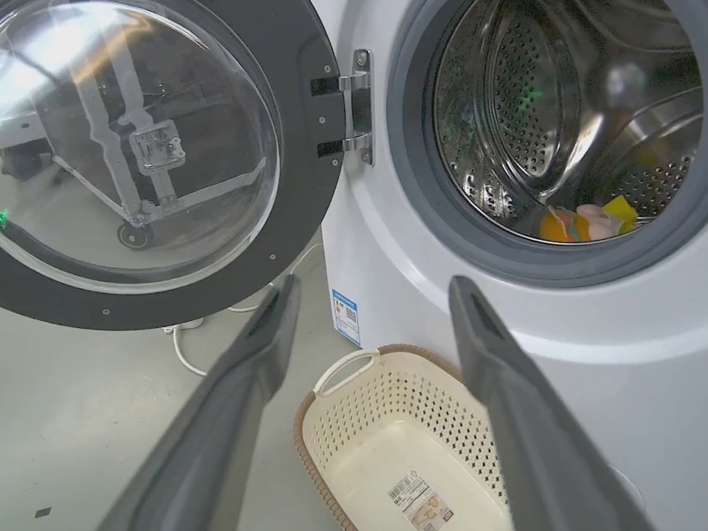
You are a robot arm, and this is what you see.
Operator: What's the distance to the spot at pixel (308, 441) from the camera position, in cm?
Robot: 49.3
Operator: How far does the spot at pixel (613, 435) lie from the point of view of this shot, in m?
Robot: 0.394
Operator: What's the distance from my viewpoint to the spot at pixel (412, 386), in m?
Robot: 0.601
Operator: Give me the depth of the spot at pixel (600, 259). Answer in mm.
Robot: 348
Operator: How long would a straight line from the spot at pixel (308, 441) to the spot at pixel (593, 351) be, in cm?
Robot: 36.0
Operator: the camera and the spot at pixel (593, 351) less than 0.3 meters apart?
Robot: no
